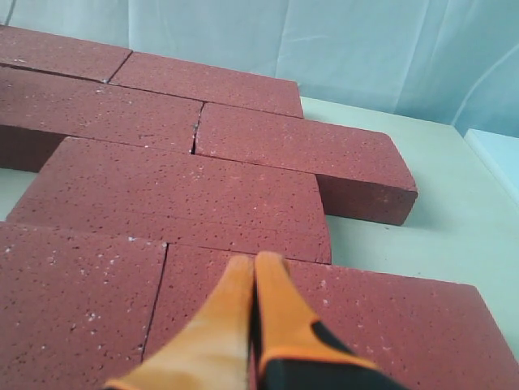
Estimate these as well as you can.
### From the tips of the fingers, how far is it to the speckled brick at [78, 292]? Give it in cm. Number only.
16.7

